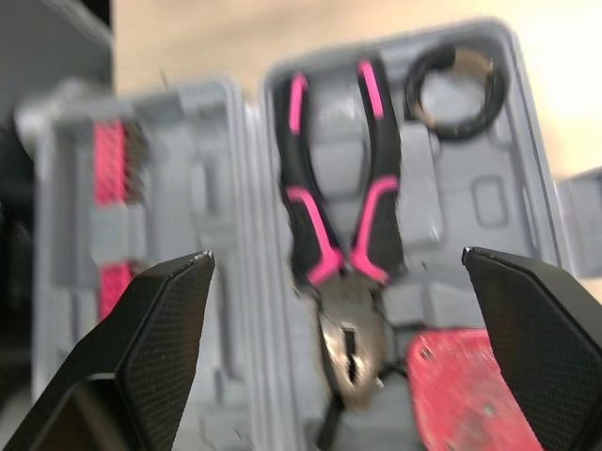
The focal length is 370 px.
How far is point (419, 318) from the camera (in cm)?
16.2
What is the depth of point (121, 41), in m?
0.232
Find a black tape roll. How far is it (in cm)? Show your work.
Pixel: (448, 56)
Edges: (412, 66), (494, 118)
Size in pixels = √((494 − 412)² + (118 − 66)²) = 97 px
Real size ≈ 4.5 cm
Depth = focal length × real size / size in pixels = 370 × 4.5 / 97 = 17.2 cm
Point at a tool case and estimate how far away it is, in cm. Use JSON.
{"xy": [482, 190], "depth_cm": 16.5}
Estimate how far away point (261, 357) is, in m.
0.166
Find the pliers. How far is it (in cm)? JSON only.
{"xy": [350, 321], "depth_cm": 16.4}
